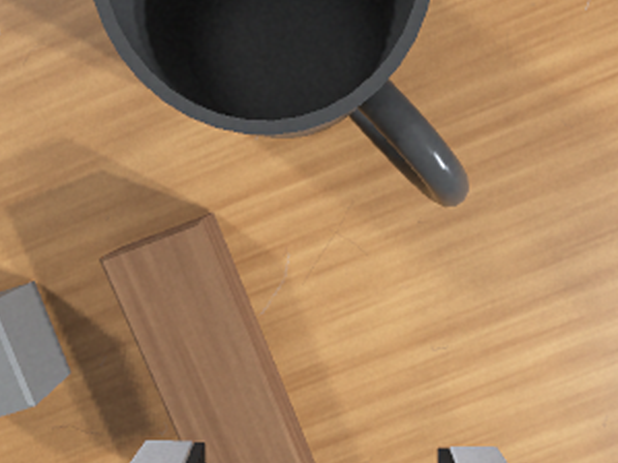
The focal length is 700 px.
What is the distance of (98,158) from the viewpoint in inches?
9.28

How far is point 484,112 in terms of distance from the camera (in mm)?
232

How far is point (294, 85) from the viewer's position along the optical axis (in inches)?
8.98

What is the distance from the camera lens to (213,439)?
0.716 feet

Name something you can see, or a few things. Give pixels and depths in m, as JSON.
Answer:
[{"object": "mug", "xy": [275, 19], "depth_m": 0.226}, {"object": "block", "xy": [213, 371], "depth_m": 0.216}]

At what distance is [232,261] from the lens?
9.28 inches

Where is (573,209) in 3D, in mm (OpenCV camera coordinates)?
(90, -7, 236)

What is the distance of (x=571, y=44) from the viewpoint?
0.229m

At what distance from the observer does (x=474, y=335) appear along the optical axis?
0.792ft

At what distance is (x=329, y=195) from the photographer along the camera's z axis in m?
0.236
